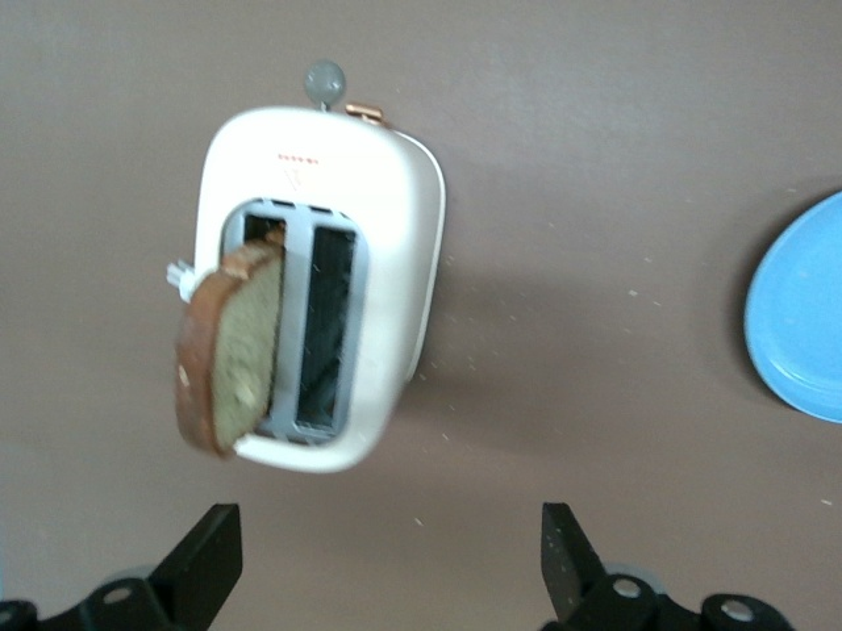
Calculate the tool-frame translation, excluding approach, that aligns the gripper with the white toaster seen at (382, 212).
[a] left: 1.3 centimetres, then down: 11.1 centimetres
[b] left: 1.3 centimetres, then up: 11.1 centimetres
b
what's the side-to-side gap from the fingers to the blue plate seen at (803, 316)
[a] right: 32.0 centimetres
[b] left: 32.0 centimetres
a
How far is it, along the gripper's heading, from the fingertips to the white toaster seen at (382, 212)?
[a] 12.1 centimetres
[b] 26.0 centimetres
a
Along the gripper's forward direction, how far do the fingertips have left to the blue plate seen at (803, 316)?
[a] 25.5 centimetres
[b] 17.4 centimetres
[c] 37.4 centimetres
a
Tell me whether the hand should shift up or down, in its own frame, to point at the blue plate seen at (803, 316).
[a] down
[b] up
b
